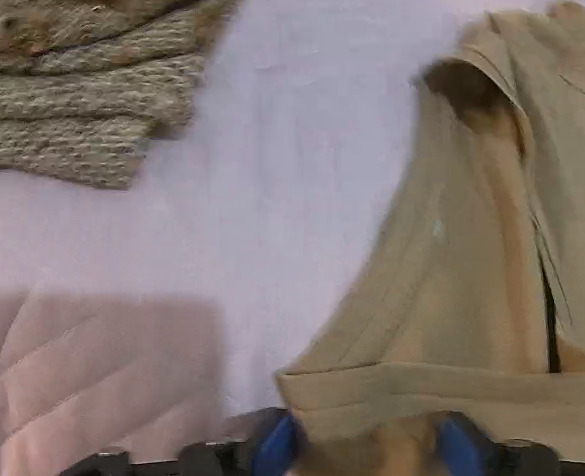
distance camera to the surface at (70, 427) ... 5 in.
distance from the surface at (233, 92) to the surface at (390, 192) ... 3 in.
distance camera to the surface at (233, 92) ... 8 in.
